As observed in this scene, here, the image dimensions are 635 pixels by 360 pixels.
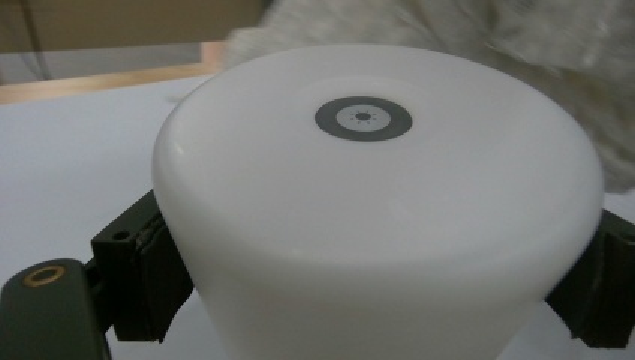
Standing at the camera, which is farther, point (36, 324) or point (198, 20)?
point (198, 20)

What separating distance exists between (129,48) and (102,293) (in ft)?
5.655

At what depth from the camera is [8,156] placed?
251mm

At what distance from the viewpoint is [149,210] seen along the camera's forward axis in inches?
2.99

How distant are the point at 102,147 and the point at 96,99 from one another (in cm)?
10.1

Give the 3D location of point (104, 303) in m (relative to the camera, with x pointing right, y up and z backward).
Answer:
(-0.044, -0.025, -0.066)

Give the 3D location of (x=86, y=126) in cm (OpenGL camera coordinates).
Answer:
(-21.6, 5.0, -30.1)

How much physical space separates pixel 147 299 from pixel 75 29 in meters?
1.639

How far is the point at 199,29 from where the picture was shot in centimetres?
159.5

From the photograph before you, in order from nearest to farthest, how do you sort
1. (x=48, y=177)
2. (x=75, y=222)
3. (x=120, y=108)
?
(x=75, y=222) < (x=48, y=177) < (x=120, y=108)

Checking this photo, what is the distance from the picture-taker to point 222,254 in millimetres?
57

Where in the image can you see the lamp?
[375, 203]

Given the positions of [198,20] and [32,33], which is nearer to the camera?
[32,33]

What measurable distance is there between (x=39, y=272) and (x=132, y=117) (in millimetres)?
304

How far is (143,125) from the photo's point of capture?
318 millimetres

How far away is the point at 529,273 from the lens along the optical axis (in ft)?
0.171

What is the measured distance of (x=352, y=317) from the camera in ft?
0.177

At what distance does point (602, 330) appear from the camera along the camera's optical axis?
2.82 inches
